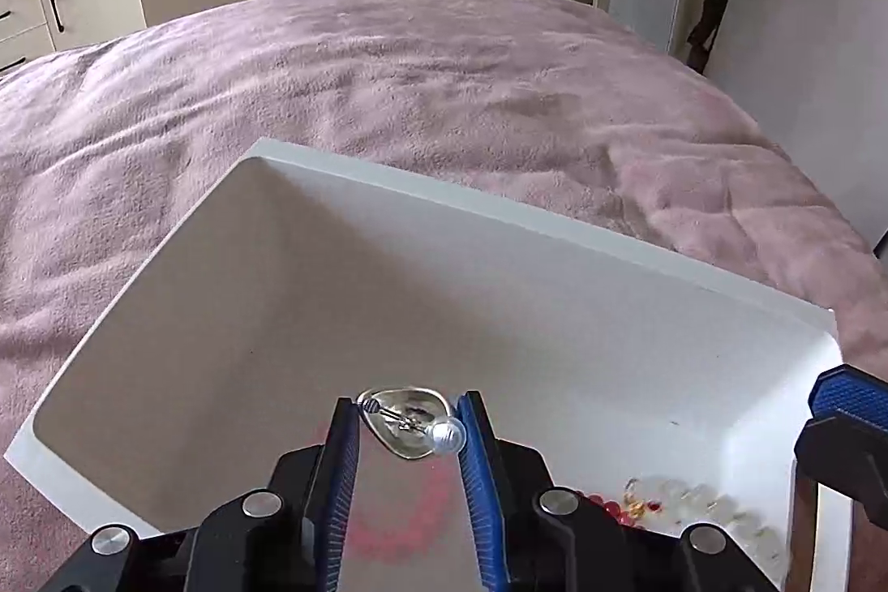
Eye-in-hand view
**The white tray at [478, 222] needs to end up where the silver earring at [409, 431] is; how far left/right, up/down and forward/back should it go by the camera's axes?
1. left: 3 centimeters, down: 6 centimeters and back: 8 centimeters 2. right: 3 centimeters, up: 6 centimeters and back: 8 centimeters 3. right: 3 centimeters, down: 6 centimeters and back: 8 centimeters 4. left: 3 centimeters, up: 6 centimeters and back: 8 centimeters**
1. left: 3 centimeters, down: 6 centimeters and back: 8 centimeters

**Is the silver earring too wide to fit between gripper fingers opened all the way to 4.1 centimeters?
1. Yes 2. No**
2. No

